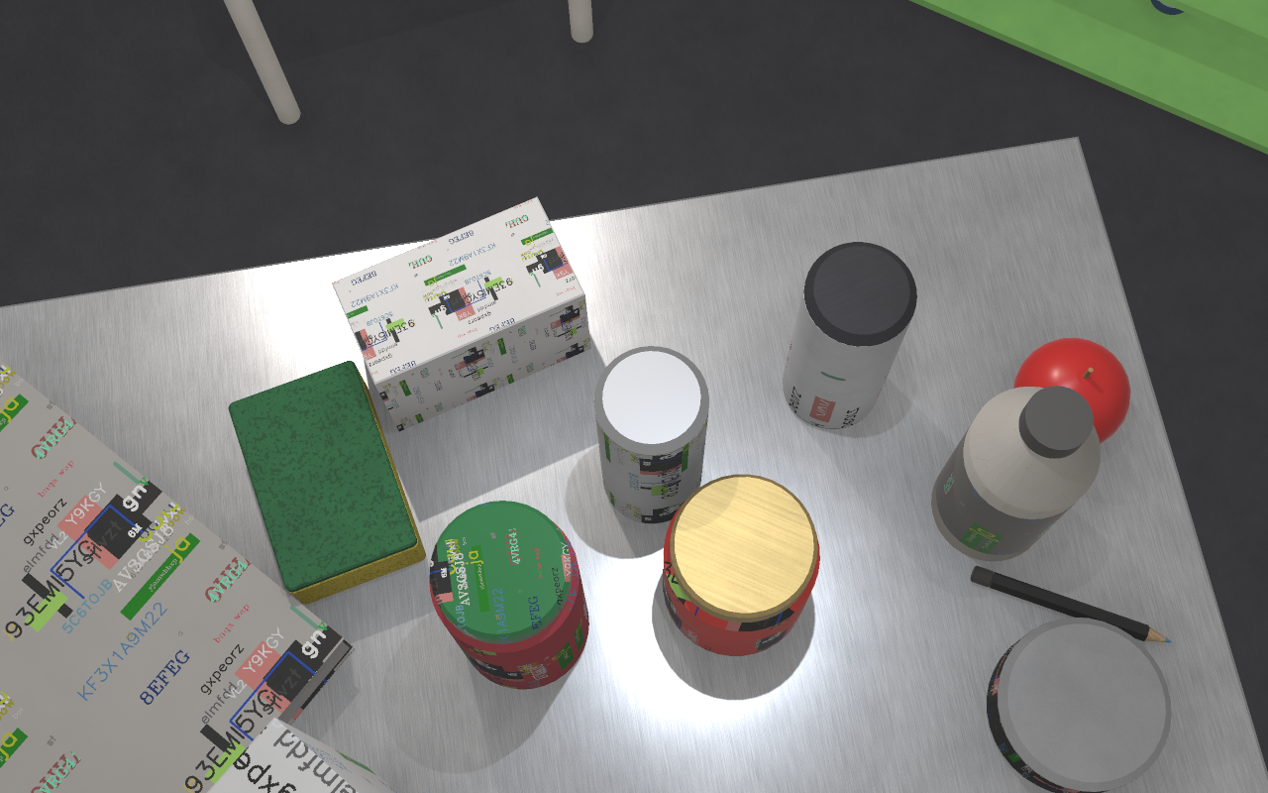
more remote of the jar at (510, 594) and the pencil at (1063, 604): The pencil
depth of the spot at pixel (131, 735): 0.750m
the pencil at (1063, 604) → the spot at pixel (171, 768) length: 0.457m
